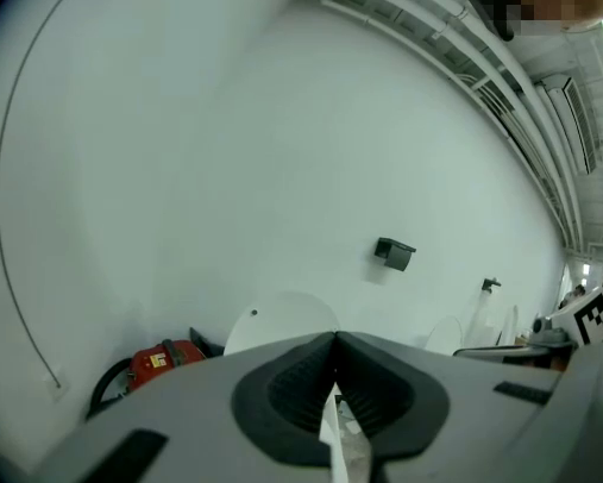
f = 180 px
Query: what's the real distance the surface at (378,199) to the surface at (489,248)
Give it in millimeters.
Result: About 1126 mm.
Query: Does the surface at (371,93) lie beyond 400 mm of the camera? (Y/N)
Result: Y.
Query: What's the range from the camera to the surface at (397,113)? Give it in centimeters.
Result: About 82.9 cm.
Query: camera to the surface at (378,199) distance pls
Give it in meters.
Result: About 0.846 m.
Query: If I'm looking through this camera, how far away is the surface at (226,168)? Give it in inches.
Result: About 30.3 in.
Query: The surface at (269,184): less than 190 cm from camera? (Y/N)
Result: Y.
